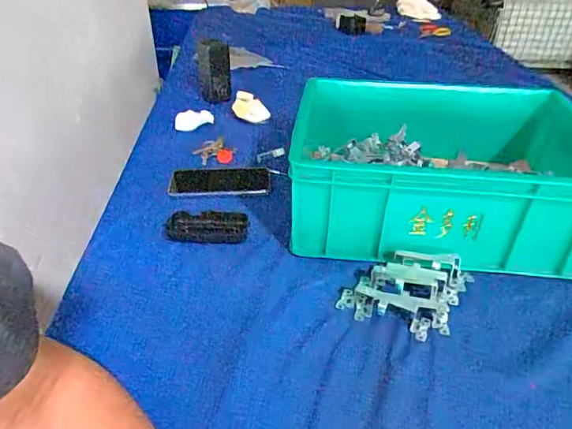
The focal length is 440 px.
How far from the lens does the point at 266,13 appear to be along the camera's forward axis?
159.8cm

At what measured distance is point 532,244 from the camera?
0.541 m

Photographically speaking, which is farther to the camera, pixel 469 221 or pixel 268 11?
pixel 268 11

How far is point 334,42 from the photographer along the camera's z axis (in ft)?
5.138

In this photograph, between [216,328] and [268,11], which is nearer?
[216,328]

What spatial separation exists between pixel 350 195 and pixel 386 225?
0.226 ft

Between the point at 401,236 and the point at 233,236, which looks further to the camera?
the point at 233,236

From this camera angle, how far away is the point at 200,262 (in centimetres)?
59.2

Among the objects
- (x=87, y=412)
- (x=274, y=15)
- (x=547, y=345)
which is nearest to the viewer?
(x=87, y=412)

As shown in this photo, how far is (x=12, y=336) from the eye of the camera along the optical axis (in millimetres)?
312

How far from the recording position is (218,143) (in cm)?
81.8

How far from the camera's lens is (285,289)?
1.844 feet

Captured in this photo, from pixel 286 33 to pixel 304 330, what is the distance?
136.4 centimetres

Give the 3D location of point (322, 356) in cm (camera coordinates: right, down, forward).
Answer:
(4.1, 16.2, 50.1)

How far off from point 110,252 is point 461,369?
1.479 feet

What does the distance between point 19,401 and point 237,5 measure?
1.845 m

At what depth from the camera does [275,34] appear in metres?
1.621

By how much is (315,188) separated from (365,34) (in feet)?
3.811

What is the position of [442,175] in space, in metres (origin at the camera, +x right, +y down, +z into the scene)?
(0.173, -0.043, 0.489)

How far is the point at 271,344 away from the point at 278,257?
12.3 cm

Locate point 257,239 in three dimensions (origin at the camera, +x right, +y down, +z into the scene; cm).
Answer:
(-4.0, 3.5, 61.3)

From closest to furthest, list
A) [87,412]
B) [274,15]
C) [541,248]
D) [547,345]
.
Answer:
1. [87,412]
2. [547,345]
3. [541,248]
4. [274,15]

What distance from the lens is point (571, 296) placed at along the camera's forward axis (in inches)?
21.14
